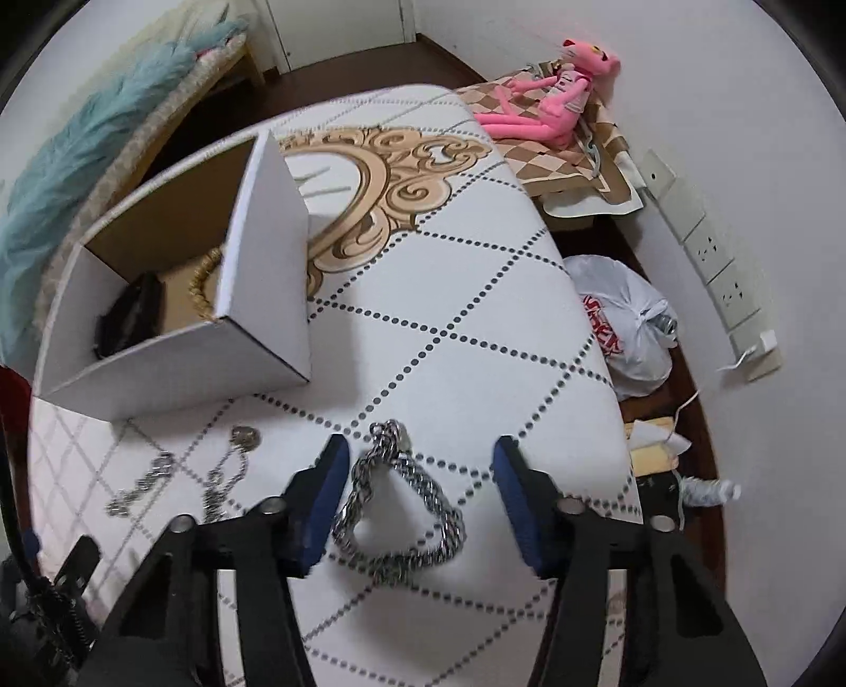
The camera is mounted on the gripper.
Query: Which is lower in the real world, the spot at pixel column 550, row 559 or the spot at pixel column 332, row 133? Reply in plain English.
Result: The spot at pixel column 332, row 133 is lower.
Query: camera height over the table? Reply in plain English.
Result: The camera is at 140 mm.
